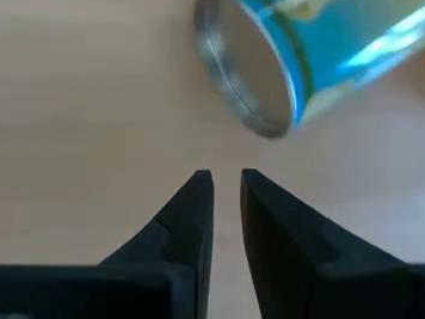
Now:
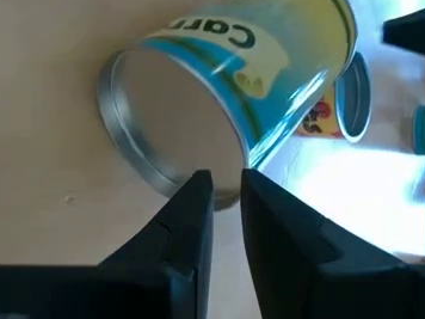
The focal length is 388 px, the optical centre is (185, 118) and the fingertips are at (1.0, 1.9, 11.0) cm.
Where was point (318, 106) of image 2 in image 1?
out of view
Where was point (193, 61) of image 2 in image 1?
[251, 1]
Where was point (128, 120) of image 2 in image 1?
[222, 52]
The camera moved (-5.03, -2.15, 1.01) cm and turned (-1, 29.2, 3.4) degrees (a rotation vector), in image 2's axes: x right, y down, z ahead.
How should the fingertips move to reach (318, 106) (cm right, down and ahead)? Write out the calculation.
Match in image 1: out of view, so can't triangulate
Estimated depth ≈ 24.7 cm
Right of the camera = (x - centre x) · depth / focal length = (318 - 185) · 24.7 / 388 = 8.5 cm
Down from the camera = (y - centre y) · depth / focal length = (106 - 118) · 24.7 / 388 = -0.8 cm
Offset = (right, down, depth) - fingertips = (8.5, -0.8, 24.7) - (1.0, 1.9, 11.0) = (7.5, -2.7, 13.7) cm
Between the fingers? no
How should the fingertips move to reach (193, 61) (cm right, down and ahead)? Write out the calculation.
Match in image 1: (251, 1)
Lens distortion: small
Corrected for the turn = (251, 1) rotated by (1, -29.2, -3.4) degrees = (39, -10)
Parallax in x = 39 - 193 = -154 px
Pixels from centre = 39 - 185 = -146 px
Depth = (focal length · move right - pixels from centre · move ahead) / parallax = (388 · (-5.03) - (-146) · 1.01) / (-154) = (-1951.64 - (-147.46)) / (-154) = -1804.18 / (-154) = 11.7 cm
Right of the camera = (x - centre x) · depth / focal length = (193 - 185) · 11.7 / 388 = 0.2 cm
Down from the camera = (y - centre y) · depth / focal length = (61 - 118) · 11.7 / 388 = -1.7 cm
Offset = (right, down, depth) - fingertips = (0.2, -1.7, 11.7) - (1.0, 1.9, 11.0) = (-0.8, -3.6, 0.7) cm
Between the fingers? no
